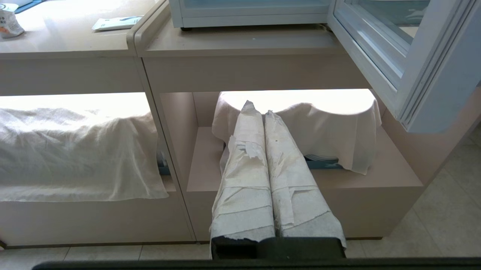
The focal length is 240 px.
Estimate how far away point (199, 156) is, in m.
0.94
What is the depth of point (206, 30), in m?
0.57
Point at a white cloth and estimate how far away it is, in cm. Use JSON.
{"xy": [331, 117], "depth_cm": 74.0}
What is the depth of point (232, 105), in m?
0.78
